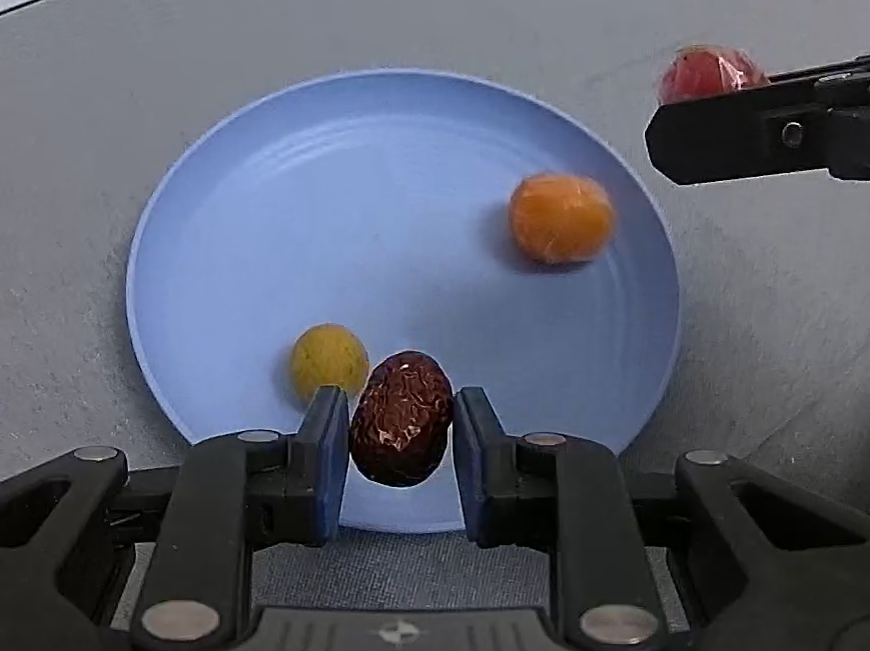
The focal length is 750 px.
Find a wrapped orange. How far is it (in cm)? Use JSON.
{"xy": [562, 220], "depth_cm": 26.9}
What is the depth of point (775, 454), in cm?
23.9
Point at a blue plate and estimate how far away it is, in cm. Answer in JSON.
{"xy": [385, 195], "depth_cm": 30.2}
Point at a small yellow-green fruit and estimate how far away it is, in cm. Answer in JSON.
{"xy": [330, 361], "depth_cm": 23.4}
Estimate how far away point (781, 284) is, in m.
0.287
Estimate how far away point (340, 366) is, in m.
0.234
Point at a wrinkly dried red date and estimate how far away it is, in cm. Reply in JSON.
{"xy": [400, 431], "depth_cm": 13.6}
